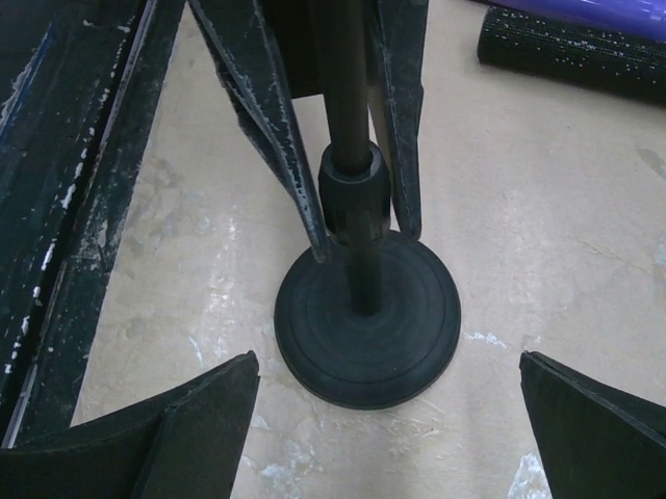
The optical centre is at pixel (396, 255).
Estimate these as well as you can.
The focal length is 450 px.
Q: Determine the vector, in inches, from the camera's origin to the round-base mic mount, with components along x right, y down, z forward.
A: (-0.7, 2.3, 10.0)
